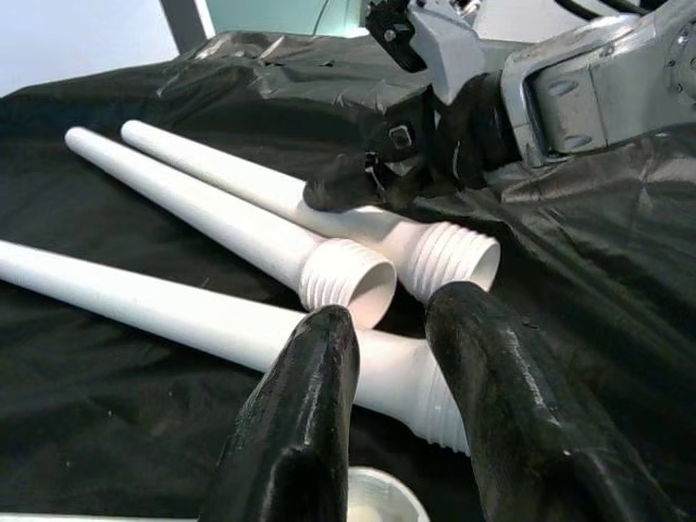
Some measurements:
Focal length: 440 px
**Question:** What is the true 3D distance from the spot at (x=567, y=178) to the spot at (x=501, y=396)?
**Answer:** It comes to 28.6 cm.

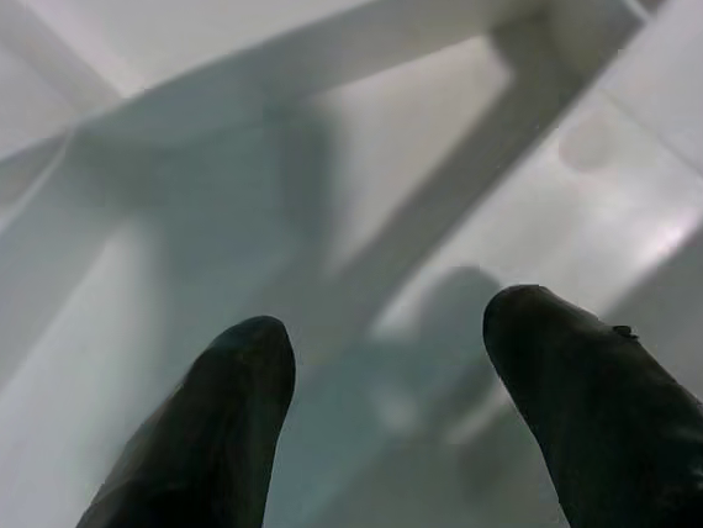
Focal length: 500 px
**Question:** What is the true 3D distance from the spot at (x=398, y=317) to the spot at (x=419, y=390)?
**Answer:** It comes to 1.8 cm.

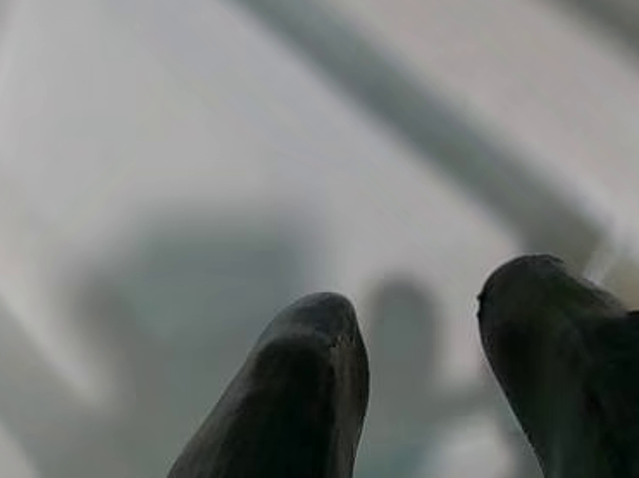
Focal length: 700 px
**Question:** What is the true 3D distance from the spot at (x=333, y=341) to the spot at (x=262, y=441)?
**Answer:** It comes to 1.4 cm.

